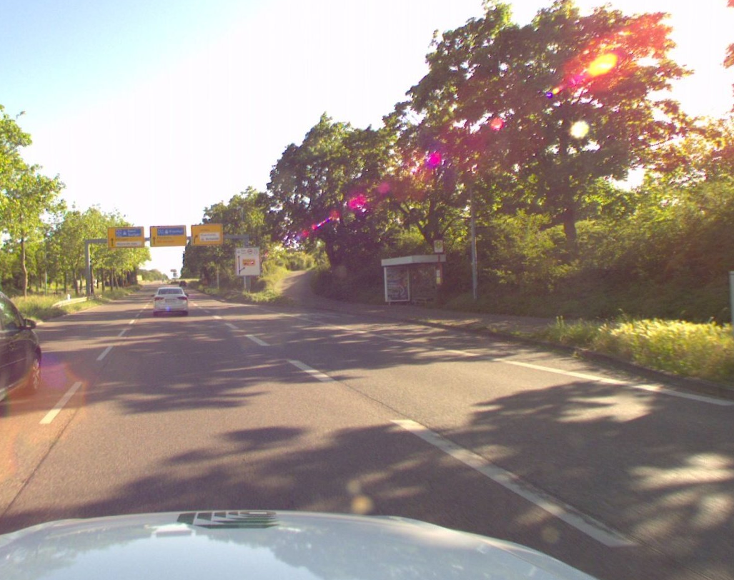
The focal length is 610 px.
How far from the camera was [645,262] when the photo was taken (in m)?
20.0

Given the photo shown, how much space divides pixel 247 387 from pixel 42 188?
3469 cm

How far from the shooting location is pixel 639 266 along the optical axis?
2018cm

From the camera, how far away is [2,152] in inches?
1081

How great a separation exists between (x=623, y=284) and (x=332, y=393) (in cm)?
1442

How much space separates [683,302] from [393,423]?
12.6 metres

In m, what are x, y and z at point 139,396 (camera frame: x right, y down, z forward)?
(-3.05, 1.42, 7.63)

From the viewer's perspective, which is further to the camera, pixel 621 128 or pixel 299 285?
pixel 299 285

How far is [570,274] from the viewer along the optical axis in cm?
2295

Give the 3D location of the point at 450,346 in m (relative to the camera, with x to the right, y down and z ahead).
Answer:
(1.66, 1.26, 14.58)

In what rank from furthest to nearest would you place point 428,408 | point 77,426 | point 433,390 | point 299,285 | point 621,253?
1. point 299,285
2. point 621,253
3. point 433,390
4. point 428,408
5. point 77,426

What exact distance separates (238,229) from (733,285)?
2383 inches

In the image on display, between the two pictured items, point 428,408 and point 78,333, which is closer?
point 428,408

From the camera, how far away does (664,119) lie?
75.3 ft

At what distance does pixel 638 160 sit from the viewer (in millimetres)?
25251

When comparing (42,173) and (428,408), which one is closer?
(428,408)

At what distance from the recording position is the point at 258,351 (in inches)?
523

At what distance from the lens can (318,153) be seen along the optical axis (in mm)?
36488

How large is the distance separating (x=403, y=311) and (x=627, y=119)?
10469 mm

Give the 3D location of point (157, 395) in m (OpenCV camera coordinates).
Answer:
(-2.85, 1.42, 7.79)

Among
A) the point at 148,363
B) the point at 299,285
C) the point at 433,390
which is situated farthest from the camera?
the point at 299,285

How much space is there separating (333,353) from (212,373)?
153 inches

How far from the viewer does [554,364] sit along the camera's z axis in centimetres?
1148
